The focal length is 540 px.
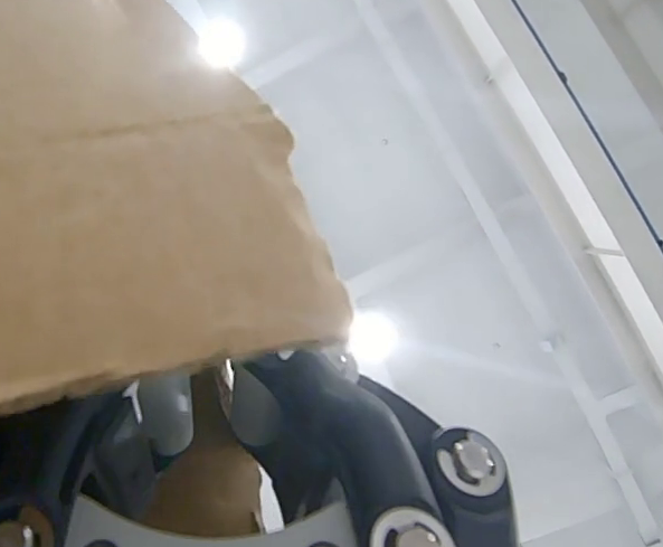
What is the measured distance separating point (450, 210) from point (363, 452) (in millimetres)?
5724

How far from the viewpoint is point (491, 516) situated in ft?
0.265

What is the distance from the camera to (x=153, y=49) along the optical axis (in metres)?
0.087

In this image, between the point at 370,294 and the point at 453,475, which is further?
the point at 370,294

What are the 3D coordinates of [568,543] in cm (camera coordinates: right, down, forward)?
(221.4, 253.8, 591.5)

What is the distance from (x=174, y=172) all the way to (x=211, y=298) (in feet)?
0.065

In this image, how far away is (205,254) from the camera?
0.064 metres

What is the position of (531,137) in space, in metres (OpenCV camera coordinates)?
(1.635, -1.132, 4.716)

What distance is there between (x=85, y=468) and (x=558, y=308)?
5928 millimetres

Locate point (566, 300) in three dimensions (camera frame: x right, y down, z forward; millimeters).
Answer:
(2133, 222, 5553)

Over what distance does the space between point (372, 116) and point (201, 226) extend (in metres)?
5.655

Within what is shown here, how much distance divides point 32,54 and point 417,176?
18.554 ft

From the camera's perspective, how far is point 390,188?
562.9 cm

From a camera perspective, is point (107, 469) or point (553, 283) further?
point (553, 283)

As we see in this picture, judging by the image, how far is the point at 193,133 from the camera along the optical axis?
74mm

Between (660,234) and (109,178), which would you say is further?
(660,234)

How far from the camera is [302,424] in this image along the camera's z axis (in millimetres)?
90

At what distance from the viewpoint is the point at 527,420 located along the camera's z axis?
6006mm

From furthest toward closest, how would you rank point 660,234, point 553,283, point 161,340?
point 553,283 > point 660,234 > point 161,340

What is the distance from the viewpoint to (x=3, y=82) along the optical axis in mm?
73

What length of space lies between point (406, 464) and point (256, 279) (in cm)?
3.5

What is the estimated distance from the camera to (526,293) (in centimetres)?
563.8

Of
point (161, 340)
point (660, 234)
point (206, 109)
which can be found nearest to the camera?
point (161, 340)
